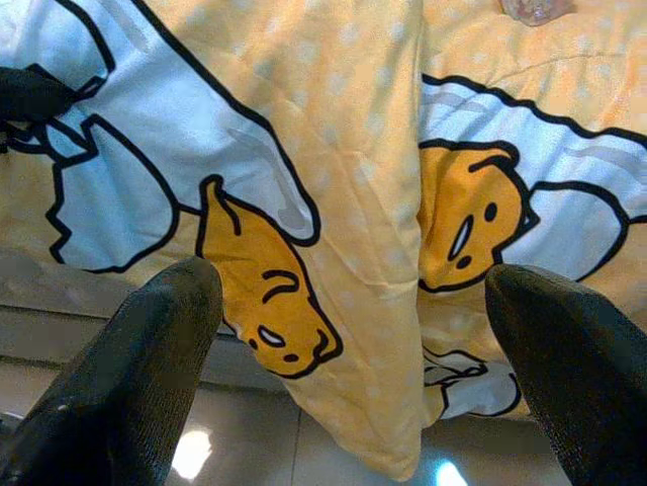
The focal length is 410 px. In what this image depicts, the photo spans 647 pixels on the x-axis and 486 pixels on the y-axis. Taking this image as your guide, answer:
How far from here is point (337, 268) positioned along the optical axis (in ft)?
0.83

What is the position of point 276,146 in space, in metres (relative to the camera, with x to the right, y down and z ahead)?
(-0.028, -0.057, 0.254)

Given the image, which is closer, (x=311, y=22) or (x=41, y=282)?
(x=311, y=22)

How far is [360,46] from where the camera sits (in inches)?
8.71

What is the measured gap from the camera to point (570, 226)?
271mm

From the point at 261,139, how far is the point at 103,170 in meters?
0.11

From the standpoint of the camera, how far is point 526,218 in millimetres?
269

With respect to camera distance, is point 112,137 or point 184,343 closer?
point 184,343

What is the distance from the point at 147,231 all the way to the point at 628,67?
1.160 ft

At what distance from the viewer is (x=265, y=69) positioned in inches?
9.50

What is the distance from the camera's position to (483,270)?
0.934 feet

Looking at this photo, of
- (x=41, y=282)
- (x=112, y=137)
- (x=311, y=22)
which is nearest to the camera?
(x=311, y=22)

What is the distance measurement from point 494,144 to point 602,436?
22.8 centimetres

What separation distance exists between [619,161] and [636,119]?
0.03 metres

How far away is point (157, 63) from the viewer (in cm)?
25.2

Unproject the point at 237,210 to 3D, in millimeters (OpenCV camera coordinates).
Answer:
(-60, -20, 287)

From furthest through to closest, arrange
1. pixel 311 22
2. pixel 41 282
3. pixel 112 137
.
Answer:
pixel 41 282 → pixel 112 137 → pixel 311 22

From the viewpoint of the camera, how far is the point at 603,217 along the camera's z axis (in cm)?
26.9

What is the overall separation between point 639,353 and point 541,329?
0.02 metres

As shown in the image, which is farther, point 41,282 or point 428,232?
point 41,282

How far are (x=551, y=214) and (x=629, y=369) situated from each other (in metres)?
0.23

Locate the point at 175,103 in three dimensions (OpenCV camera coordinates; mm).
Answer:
(-93, -85, 258)

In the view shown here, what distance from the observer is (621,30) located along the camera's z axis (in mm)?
294
